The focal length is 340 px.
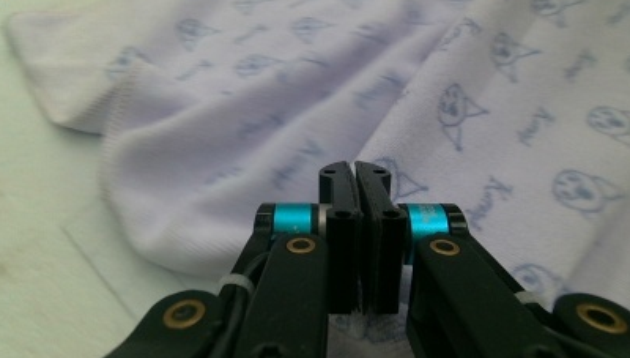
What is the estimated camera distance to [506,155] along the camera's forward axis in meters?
0.169

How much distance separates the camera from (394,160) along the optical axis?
16.0 centimetres

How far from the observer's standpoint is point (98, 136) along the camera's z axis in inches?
7.36

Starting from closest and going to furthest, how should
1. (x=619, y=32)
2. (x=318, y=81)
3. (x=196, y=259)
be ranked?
(x=196, y=259), (x=318, y=81), (x=619, y=32)

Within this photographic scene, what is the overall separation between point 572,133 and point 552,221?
0.060 meters

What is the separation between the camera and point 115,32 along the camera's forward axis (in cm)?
24.6

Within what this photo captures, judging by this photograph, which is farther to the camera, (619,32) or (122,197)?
(619,32)

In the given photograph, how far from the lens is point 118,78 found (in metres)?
0.215

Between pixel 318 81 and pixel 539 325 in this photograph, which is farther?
pixel 318 81

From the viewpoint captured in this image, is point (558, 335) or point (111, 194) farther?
point (111, 194)

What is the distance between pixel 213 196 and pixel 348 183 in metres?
0.074

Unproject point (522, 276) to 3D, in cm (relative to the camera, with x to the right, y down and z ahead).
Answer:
(8.1, 3.8, 13.2)

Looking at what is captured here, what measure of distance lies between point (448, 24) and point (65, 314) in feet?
0.876

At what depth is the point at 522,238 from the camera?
14.3 cm

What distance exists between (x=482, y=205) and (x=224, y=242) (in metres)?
0.112

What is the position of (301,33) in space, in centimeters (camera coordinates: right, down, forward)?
(-0.9, -10.0, 23.6)

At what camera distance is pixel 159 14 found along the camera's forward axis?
257mm

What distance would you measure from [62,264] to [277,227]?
0.117 m

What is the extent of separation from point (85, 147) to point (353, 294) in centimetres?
17.1

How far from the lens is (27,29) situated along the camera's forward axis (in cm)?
25.1

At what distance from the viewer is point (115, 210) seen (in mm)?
153

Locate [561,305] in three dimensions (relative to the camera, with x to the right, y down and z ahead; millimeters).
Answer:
(41, 21, 57)

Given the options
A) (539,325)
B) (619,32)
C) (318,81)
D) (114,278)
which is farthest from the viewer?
(619,32)
